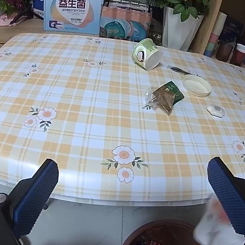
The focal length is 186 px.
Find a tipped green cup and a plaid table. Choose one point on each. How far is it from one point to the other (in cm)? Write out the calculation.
Tipped green cup: pixel (147, 54), depth: about 49.5 cm
Plaid table: pixel (73, 117), depth: about 35.1 cm
Difference in the image plane: about 22.9 cm
Depth difference = 49.5 - 35.1 = 14.4 cm
Total distance = sqrt(difference in the image plane^2 + depth difference^2) = sqrt(22.9^2 + 14.4^2) = 27.1 cm
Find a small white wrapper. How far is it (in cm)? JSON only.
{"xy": [215, 110], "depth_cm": 43.8}
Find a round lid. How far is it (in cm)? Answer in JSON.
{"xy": [196, 85], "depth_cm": 53.1}
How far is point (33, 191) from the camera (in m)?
0.07
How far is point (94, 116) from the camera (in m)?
0.36
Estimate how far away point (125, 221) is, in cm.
63.8
